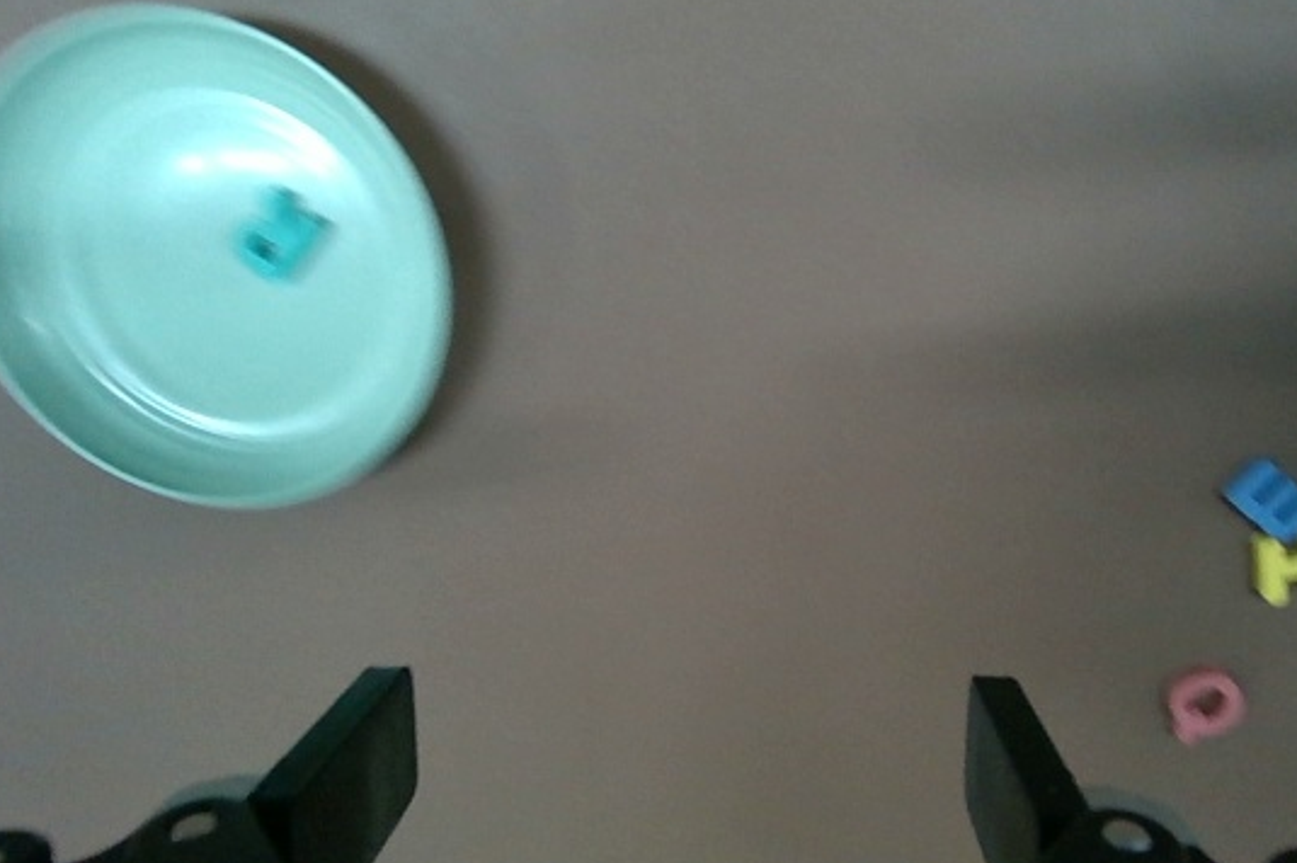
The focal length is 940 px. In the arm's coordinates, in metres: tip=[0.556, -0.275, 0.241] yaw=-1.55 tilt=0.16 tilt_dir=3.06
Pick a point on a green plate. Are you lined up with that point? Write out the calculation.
Green plate: at (207, 260)
Where the gripper would land: (737, 369)
Error right in the image: about -0.220 m
Error up in the image: about 0.051 m
Image right, in the arm's axes = (cos(yaw), sin(yaw)) = (cos(-1.55), sin(-1.55)) = (0.021, -1.000)
Image up, in the arm's axes = (-sin(yaw), cos(yaw)) = (1.000, 0.021)
Move = error right * image right + error up * image up = -0.220 * (0.021, -1.000) + 0.051 * (1.000, 0.021) = (0.046, 0.221) m
Goal = tip + move = (0.556, -0.275) + (0.046, 0.221) = (0.602, -0.054) m
Distance to move = sqrt(0.046^2 + 0.221^2) = 0.226 m
Lined up (within 0.02 m)? 0.226 >= 0.02, so no
